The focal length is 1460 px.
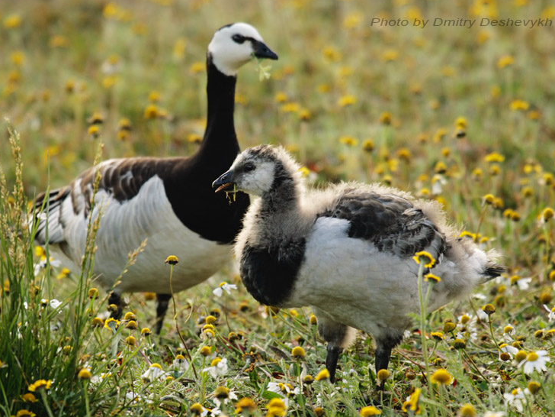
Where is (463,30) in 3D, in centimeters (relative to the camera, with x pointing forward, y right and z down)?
(2067, 264, -252)

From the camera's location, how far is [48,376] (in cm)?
680

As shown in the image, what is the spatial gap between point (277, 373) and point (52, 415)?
7.59ft

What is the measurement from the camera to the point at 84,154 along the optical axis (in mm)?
16708

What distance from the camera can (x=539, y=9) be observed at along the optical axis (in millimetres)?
21069

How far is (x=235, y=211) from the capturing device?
983cm

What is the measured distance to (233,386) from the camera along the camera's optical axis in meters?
7.85

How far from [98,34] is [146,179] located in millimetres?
12789

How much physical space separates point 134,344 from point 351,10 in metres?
15.6

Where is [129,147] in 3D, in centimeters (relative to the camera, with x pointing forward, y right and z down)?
(1489, -151, -63)

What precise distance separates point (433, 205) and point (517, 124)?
7.63m

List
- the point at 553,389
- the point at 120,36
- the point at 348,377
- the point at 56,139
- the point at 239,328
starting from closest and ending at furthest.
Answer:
the point at 553,389 < the point at 348,377 < the point at 239,328 < the point at 56,139 < the point at 120,36

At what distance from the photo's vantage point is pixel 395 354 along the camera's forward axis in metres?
8.75

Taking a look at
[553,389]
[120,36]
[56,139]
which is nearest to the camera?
[553,389]

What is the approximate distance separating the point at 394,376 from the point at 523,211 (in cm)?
448

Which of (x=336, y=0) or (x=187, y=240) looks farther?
(x=336, y=0)

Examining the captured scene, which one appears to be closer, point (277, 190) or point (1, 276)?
point (1, 276)

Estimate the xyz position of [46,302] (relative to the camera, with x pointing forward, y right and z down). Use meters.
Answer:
(7.58, -1.20, 0.49)

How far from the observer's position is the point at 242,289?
11.3m

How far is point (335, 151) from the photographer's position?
15.7 metres

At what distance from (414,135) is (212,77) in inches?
227

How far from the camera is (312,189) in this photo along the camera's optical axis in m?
9.02

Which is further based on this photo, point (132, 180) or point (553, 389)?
point (132, 180)
